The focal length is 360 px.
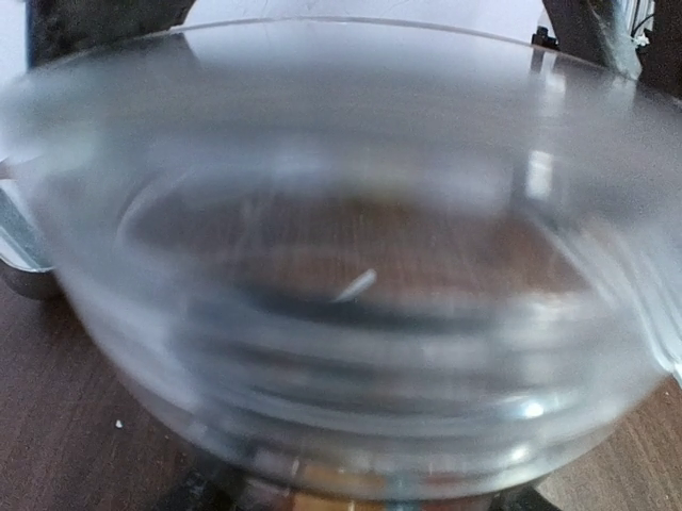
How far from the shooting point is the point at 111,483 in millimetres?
91

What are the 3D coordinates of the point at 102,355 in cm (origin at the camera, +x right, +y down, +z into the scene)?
(-11.3, 4.1, 13.4)

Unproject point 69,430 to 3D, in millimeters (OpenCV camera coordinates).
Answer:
(-112, 66, 103)

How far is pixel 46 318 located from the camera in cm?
14.5

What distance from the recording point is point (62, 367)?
0.125 meters

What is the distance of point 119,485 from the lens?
9.2cm

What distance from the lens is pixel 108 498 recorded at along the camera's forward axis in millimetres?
87

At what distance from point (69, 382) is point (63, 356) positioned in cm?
1.8

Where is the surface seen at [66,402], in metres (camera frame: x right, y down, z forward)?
(-0.120, 0.058, 0.112)

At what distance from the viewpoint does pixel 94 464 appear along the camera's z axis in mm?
95

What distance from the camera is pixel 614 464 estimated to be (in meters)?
0.105

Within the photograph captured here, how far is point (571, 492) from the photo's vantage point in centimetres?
9.9

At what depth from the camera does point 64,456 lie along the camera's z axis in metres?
0.094
